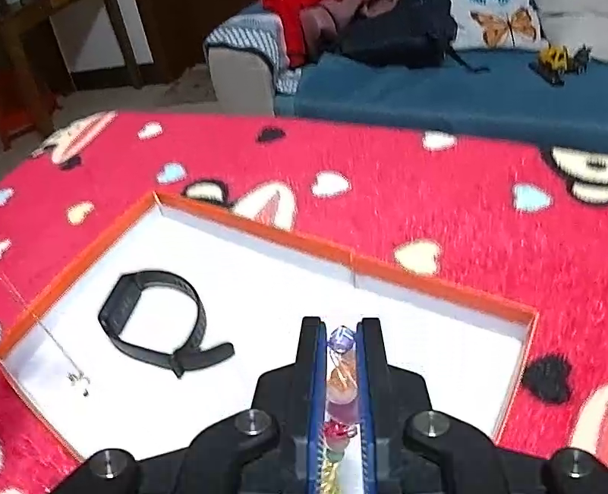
The image puts the surface at (372, 210) at a depth of 35.4 centimetres.
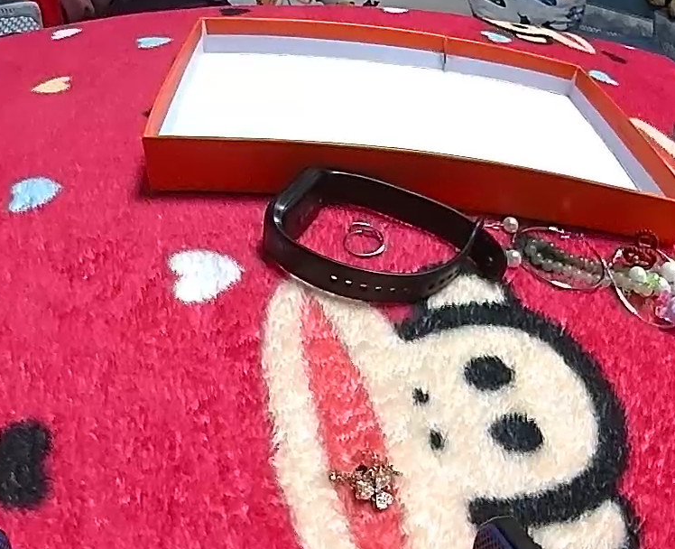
The image puts the surface at (160, 35) at a depth of 45.1 centimetres.
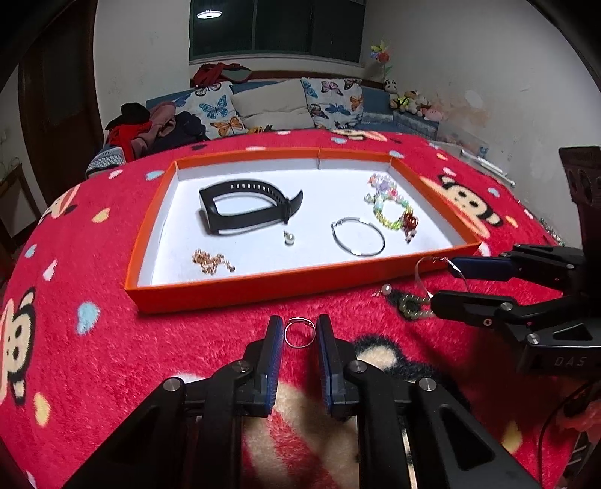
The image puts the surface at (298, 245) at a depth of 19.2 centimetres.
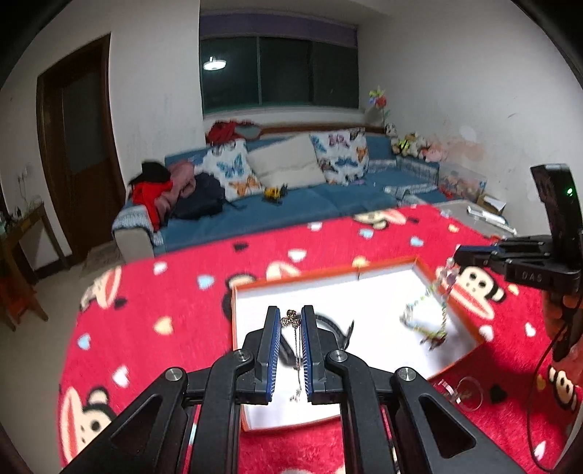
The image puts the surface at (316, 148) at a depth of 173.9 centimetres.
